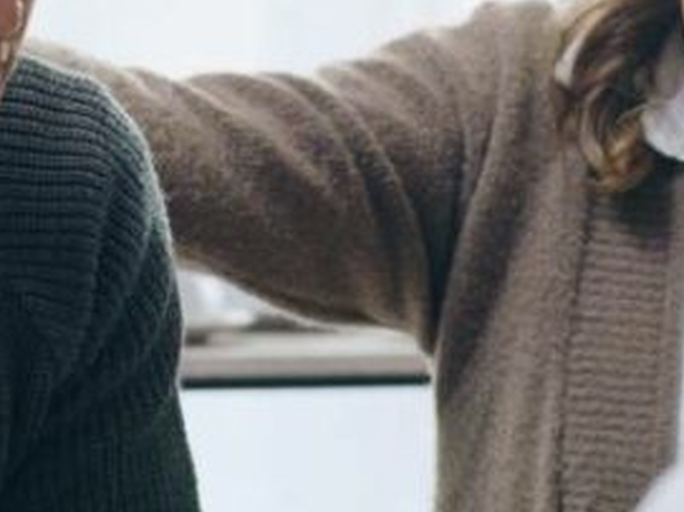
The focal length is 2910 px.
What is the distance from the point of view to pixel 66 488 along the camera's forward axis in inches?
69.2

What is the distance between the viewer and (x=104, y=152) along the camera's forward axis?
1.77m

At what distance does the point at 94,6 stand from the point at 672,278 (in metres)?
0.72

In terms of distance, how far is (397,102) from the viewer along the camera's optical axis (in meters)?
1.97

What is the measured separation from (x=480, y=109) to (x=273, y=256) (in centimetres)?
17

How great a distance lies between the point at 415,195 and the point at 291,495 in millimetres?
615

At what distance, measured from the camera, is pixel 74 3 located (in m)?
2.44

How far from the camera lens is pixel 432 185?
6.42ft

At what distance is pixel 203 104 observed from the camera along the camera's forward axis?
1930 mm

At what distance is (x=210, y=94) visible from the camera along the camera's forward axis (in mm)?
1949

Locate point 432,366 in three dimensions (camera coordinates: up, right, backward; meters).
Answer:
(-0.08, 0.06, -2.00)

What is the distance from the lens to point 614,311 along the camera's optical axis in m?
1.90

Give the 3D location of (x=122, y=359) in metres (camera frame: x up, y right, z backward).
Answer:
(-0.06, -0.13, -1.78)

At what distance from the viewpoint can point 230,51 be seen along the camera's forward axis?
8.09 ft

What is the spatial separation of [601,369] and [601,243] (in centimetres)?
9

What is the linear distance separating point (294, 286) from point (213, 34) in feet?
1.85

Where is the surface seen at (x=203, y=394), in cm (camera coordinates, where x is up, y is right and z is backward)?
(-12, -12, -249)
